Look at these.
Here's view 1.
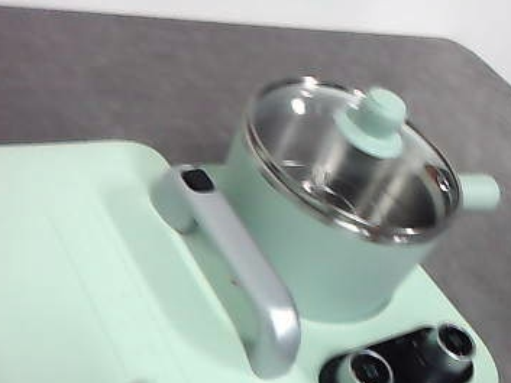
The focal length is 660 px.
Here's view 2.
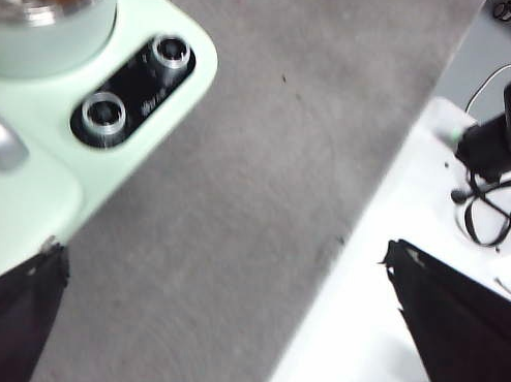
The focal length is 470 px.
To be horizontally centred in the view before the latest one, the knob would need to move left.
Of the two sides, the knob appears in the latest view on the left.
